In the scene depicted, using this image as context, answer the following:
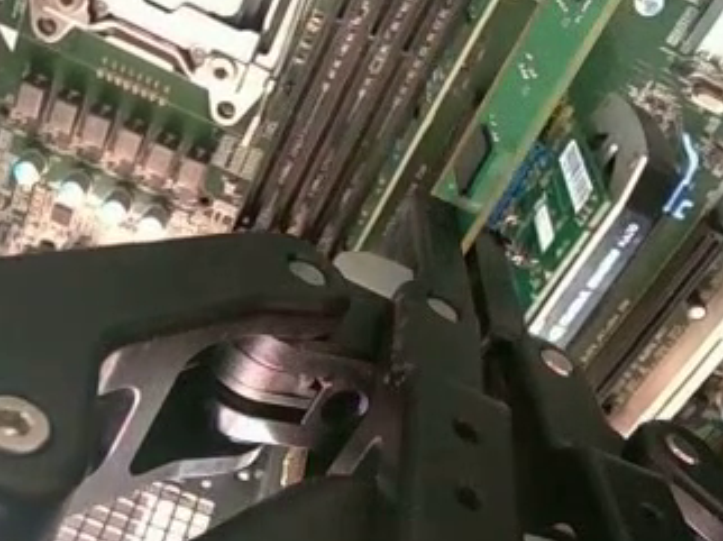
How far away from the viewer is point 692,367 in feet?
0.928

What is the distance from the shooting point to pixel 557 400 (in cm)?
12.4

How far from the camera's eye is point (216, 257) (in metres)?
0.112

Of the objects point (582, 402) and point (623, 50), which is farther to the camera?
point (623, 50)

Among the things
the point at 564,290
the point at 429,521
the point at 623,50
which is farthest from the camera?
the point at 623,50

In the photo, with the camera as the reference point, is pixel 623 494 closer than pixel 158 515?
Yes

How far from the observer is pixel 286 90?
0.264 m

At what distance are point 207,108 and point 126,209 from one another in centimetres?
4.2

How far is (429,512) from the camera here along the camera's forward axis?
8.0cm

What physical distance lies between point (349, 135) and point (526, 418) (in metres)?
0.161

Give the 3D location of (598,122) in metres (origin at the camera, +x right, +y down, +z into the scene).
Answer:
(0.062, -0.039, 0.232)

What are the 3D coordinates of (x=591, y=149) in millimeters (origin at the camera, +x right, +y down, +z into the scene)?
(59, -31, 229)

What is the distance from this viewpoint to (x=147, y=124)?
0.899 ft

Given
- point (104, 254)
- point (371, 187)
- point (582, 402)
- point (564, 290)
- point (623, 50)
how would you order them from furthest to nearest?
point (371, 187) → point (623, 50) → point (564, 290) → point (582, 402) → point (104, 254)

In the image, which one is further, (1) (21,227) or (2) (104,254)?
(1) (21,227)

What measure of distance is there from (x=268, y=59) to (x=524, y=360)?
15.5cm

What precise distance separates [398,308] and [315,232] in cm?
15.6

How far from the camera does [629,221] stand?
0.200 metres

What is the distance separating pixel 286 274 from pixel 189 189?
172 millimetres

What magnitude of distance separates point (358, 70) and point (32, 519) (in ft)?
0.662

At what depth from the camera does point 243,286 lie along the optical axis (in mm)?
111

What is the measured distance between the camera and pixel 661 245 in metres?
0.278

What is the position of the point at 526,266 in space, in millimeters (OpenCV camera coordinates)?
(42, -1, 228)
